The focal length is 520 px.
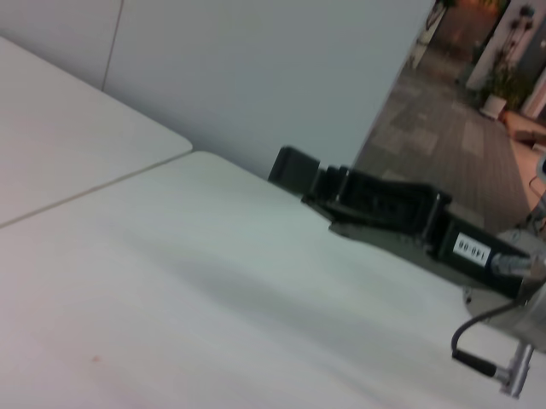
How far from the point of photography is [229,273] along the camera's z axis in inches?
19.21

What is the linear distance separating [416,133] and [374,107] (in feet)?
12.617

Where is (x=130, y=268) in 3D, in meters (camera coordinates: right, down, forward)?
(-0.115, 0.053, 0.443)

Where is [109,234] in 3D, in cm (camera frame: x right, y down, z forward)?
(-14.2, 2.5, 47.1)

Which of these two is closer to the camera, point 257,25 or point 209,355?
point 209,355

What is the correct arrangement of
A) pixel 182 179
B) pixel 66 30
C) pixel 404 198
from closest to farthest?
pixel 404 198
pixel 182 179
pixel 66 30

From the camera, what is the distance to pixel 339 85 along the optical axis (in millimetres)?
652

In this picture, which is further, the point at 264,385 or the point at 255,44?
the point at 255,44

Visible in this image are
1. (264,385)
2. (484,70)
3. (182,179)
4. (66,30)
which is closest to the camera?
(264,385)

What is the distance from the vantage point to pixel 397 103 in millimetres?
5058

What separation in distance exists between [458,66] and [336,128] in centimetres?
630.7

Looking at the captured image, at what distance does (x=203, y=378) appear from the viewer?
0.368 m

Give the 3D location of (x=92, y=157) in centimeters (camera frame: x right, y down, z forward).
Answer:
(-19.4, -5.6, 58.2)

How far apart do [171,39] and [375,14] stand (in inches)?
10.84

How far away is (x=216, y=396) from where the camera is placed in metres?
0.359

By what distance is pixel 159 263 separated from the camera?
0.462 metres

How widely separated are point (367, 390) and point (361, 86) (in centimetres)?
37.2

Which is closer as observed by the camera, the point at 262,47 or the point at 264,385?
the point at 264,385

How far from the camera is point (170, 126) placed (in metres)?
0.758

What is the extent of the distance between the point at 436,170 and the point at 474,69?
10.176 ft

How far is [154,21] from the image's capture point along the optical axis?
2.323 feet

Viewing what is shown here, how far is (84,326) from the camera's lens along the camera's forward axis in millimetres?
369

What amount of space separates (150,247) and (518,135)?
572.4cm
